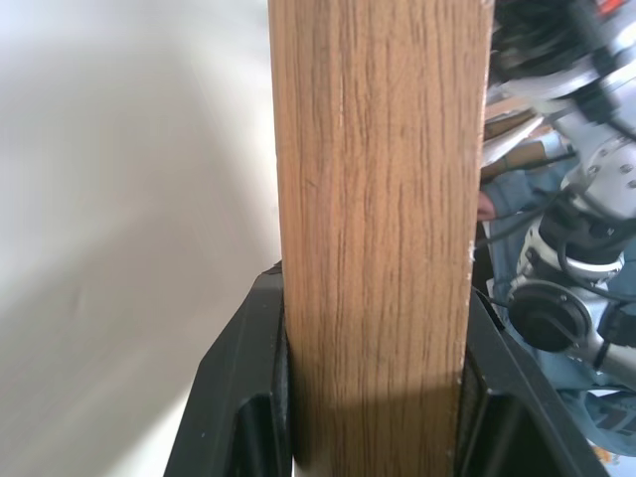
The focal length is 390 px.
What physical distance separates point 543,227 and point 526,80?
147 mm

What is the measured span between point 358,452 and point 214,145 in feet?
0.492

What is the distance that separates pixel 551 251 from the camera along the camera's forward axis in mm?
297

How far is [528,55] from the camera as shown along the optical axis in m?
0.177

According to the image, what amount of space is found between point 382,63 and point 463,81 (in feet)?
0.038

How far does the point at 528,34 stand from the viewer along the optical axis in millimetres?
170

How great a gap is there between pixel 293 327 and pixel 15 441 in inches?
3.21

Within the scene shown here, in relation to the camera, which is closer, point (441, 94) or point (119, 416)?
point (441, 94)

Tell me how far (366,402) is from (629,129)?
9.80 inches

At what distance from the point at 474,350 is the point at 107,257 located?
11.1 centimetres

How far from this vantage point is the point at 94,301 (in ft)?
0.383

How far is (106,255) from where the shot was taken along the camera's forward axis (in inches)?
4.89

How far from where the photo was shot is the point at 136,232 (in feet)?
0.445

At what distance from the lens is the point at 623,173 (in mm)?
237

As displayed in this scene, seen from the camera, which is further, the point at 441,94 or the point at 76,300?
the point at 76,300

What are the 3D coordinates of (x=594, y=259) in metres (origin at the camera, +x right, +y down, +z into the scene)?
(0.202, 0.014, 0.282)

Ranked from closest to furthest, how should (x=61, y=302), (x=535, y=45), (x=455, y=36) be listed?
(x=455, y=36), (x=61, y=302), (x=535, y=45)

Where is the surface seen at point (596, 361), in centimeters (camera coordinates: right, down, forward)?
(22.1, 9.6, 30.7)

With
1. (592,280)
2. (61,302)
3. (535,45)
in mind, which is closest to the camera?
(61,302)

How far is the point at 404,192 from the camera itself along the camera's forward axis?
0.183 feet

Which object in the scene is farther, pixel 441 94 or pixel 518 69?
pixel 518 69

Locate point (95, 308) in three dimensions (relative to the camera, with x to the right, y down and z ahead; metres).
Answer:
(-0.067, 0.021, 0.116)

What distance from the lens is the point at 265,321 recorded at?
0.224 feet
